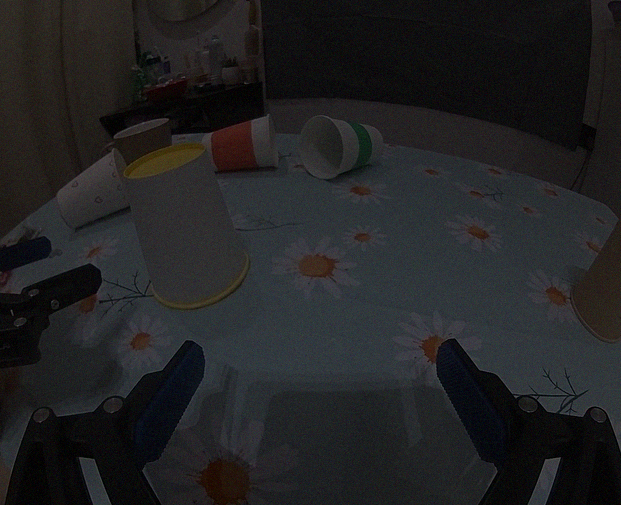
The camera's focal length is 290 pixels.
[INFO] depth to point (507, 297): 18.1 cm
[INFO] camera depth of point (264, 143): 33.0 cm
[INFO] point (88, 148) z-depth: 89.4 cm
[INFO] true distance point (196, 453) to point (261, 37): 117.5 cm
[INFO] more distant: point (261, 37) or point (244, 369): point (261, 37)
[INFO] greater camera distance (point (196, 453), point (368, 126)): point (368, 126)
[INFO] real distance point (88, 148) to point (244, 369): 125.7 cm
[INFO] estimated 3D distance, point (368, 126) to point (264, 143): 13.1 cm
